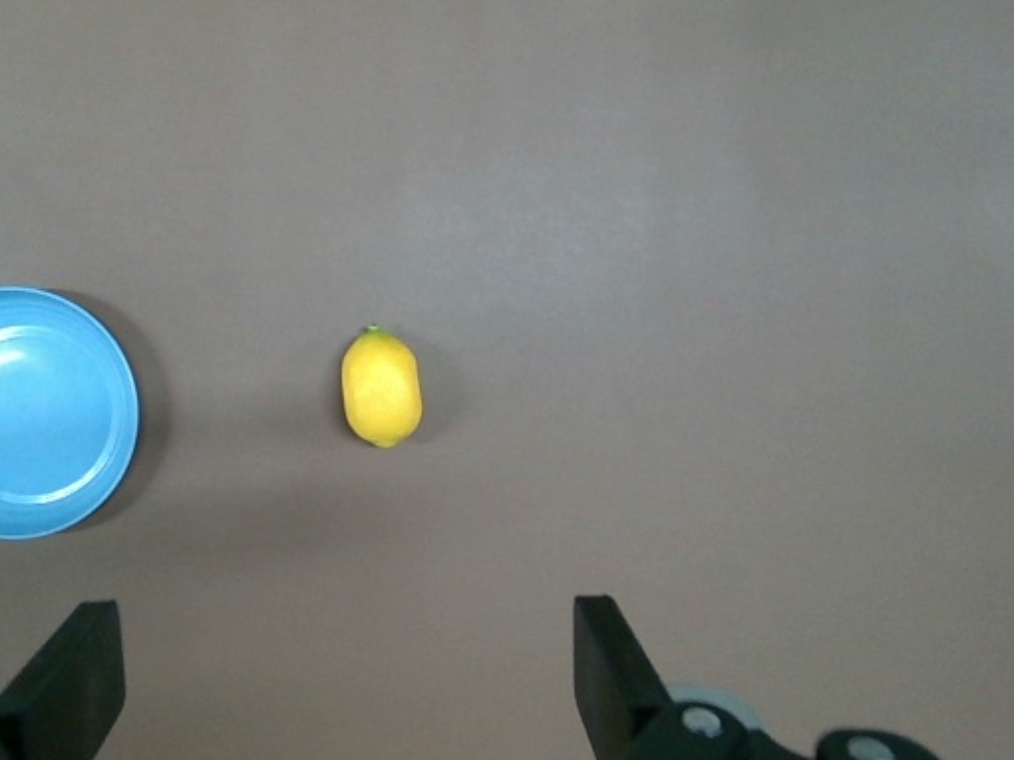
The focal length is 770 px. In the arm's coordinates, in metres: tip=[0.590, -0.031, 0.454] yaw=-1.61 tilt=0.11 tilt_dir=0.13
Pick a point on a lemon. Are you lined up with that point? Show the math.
Lemon: pixel (380, 386)
Where the gripper would land: (390, 405)
Error right in the picture ≈ -0.008 m
Error up in the picture ≈ 0.014 m
Picture right, in the arm's axes = (cos(yaw), sin(yaw)) = (cos(-1.61), sin(-1.61)) = (-0.039, -0.999)
Picture up, in the arm's axes = (-sin(yaw), cos(yaw)) = (0.999, -0.039)
Move = error right × picture right + error up × picture up = -0.008 × (-0.039, -0.999) + 0.014 × (0.999, -0.039) = (0.014, 0.007) m
New position = tip + move = (0.590, -0.031) + (0.014, 0.007) = (0.604, -0.024) m
Distance to move = √(0.014² + 0.007²) = 0.016 m
Lined up (within 0.02 m)? 0.016 < 0.02, so yes
